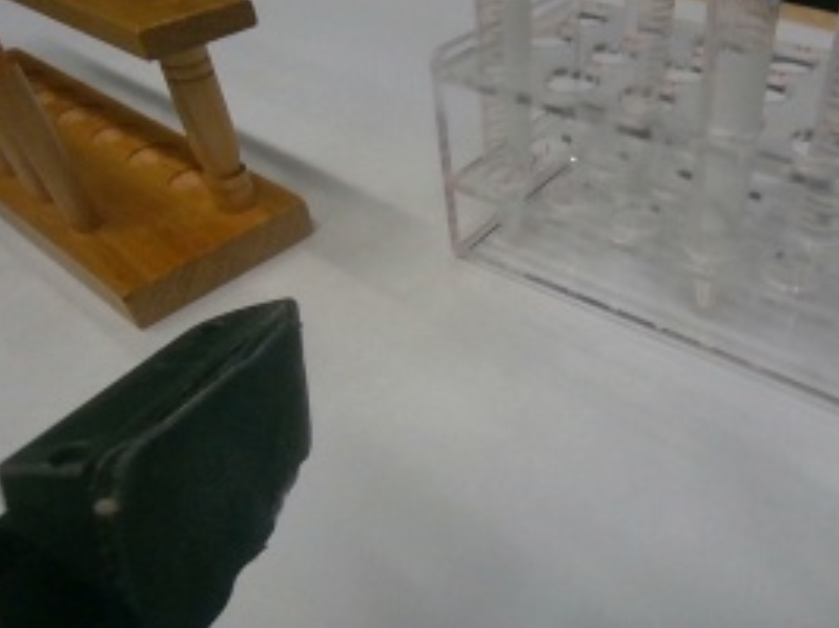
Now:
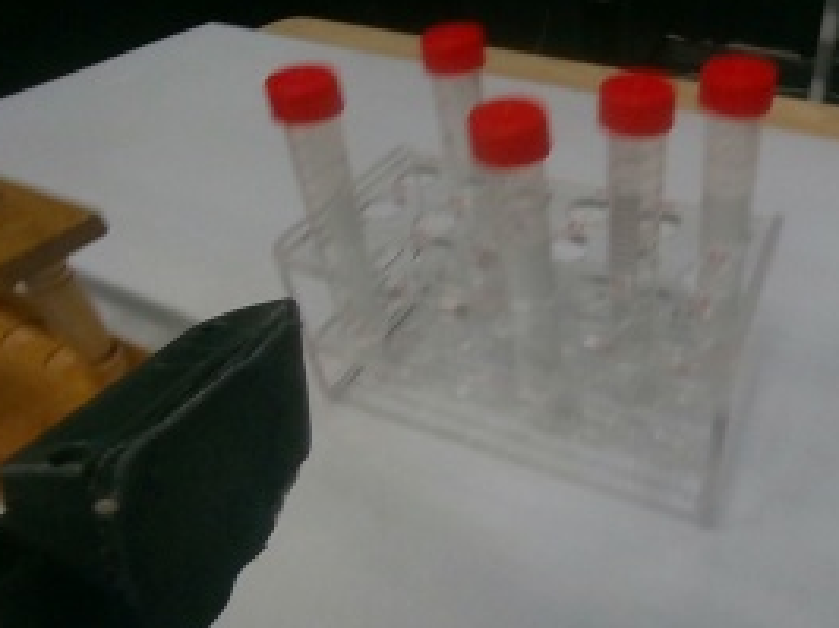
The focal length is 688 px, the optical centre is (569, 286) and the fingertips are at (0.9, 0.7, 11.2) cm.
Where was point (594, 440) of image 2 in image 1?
[765, 325]
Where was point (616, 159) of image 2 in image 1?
out of view
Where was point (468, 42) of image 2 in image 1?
out of view
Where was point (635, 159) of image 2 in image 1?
out of view
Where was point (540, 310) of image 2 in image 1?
[742, 144]
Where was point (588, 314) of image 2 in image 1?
[782, 172]
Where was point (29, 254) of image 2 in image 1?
[177, 25]
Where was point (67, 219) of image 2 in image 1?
[218, 0]
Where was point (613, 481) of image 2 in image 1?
[780, 377]
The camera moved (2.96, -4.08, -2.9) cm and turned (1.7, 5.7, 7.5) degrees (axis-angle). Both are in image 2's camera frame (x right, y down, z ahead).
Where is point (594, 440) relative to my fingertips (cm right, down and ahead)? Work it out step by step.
Same point in image 1: (765, 325)
Lens distortion: small
Corrected for the turn = (765, 325) rotated by (-1.7, -5.7, -7.5) degrees = (698, 323)
Shift in y = 323 − 440 = -117 px
Pixels from centre = 323 − 286 = 37 px
Depth = (focal length × move down − pixels from centre × move ahead) ÷ shift = (688 × (-4.08) − 37 × (-2.9)) ÷ (-117) = (-2807.04 − (-107.3)) ÷ (-117) = -2699.74 ÷ (-117) = 23.1 cm
Right of the camera = (x − centre x) × depth ÷ focal length = (594 − 569) × 23.1 ÷ 688 = 0.8 cm
Down from the camera = (y − centre y) × depth ÷ focal length = (440 − 286) × 23.1 ÷ 688 = 5.2 cm
Offset = (right, down, depth) − fingertips = (0.8, 5.2, 23.1) − (0.9, 0.7, 11.2) = (-0.1, 4.5, 11.9) cm
Between the fingers? no
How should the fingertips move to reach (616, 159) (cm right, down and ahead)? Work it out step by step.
Same point in image 1: out of view, so can't triangulate
Estimated depth ≈ 18.9 cm
Right of the camera = (x − centre x) × depth ÷ focal length = (616 − 569) × 18.9 ÷ 688 = 1.3 cm
Down from the camera = (y − centre y) × depth ÷ focal length = (159 − 286) × 18.9 ÷ 688 = -3.5 cm
Offset = (right, down, depth) − fingertips = (1.3, -3.5, 18.9) − (0.9, 0.7, 11.2) = (0.4, -4.2, 7.7) cm
Between the fingers? no
